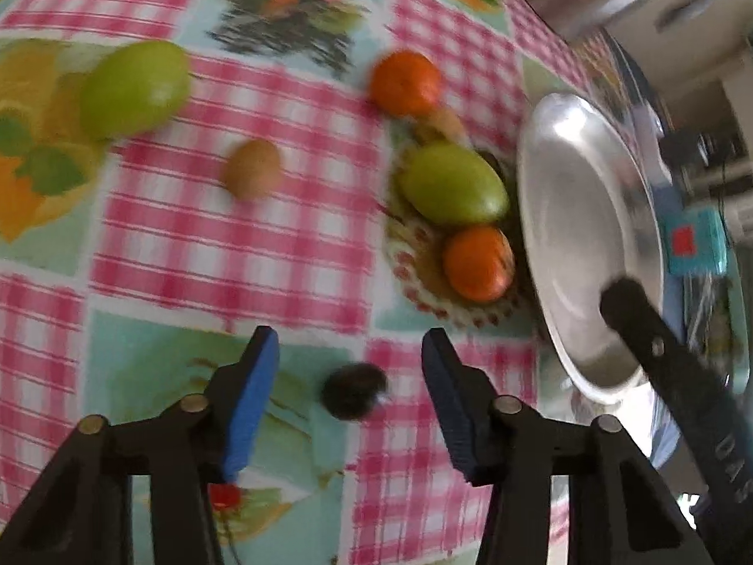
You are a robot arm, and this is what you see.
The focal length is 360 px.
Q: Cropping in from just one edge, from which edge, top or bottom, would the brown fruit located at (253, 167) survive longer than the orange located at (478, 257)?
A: Bottom.
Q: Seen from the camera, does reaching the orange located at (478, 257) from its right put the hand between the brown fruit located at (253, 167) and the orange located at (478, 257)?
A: No.
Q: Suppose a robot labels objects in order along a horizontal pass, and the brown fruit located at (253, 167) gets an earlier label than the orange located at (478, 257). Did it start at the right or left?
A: Left.
